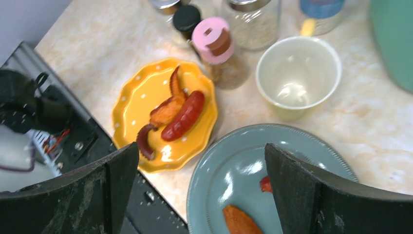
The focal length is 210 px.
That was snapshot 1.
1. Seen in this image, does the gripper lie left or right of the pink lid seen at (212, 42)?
Left
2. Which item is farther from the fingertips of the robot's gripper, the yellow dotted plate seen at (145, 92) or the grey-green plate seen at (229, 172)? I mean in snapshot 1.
The yellow dotted plate
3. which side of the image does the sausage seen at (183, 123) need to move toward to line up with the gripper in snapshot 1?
Right
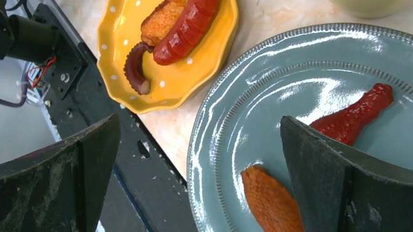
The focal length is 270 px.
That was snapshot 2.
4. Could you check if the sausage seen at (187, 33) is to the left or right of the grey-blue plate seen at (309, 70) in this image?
Left
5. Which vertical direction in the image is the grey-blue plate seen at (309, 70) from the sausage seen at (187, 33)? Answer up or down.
Down
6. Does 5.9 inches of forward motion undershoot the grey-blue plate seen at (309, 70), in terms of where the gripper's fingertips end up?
Nope
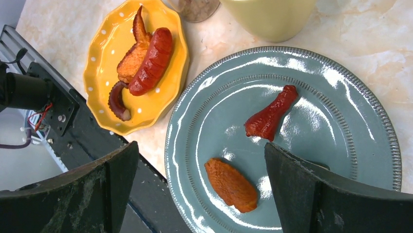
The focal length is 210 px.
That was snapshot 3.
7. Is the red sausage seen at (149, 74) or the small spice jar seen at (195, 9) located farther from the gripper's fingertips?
The small spice jar
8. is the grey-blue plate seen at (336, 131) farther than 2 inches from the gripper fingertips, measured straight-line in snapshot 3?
Yep
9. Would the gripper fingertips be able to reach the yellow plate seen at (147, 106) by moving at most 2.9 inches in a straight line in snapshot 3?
Nope
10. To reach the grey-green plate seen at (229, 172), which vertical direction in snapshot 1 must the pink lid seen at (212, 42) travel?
Down
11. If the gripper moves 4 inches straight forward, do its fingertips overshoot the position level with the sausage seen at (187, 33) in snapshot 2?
Nope
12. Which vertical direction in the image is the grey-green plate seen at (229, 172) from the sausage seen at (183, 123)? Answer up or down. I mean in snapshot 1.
Down
